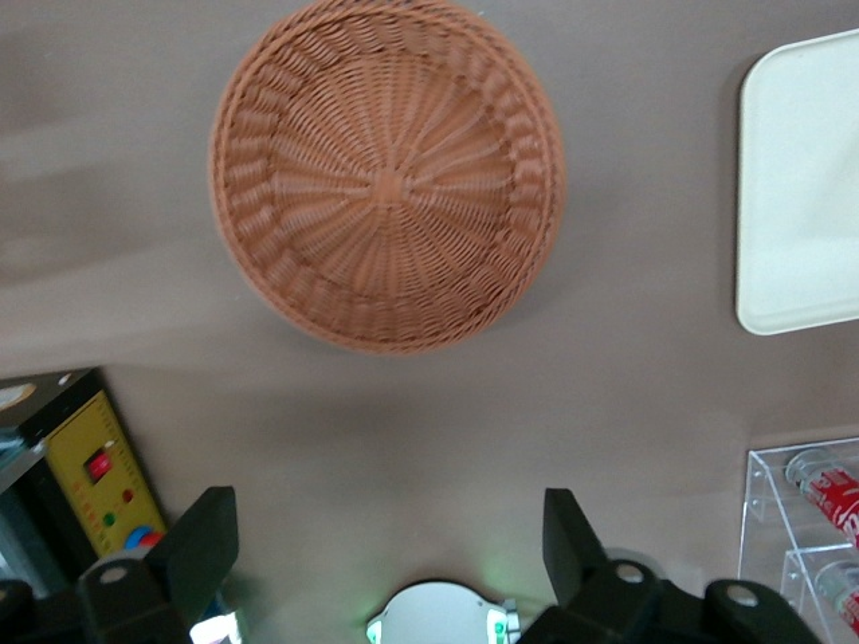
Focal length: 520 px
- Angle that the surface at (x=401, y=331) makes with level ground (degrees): 57
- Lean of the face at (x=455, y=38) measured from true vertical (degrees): 24
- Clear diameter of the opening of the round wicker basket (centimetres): 27.5
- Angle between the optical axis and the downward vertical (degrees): 22
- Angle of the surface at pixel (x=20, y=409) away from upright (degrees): 1
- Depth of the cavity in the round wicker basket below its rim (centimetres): 4.9
